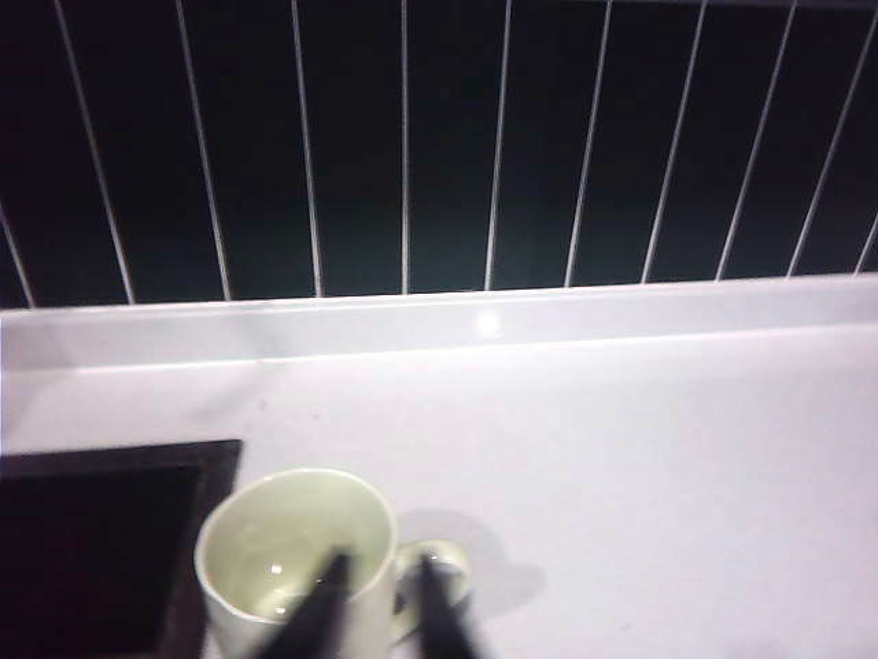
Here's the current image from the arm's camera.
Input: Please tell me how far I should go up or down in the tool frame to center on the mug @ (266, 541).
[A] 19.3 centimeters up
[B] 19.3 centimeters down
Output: B
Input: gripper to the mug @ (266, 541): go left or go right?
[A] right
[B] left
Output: B
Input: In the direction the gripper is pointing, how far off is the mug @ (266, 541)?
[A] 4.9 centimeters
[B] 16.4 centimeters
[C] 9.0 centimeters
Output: B
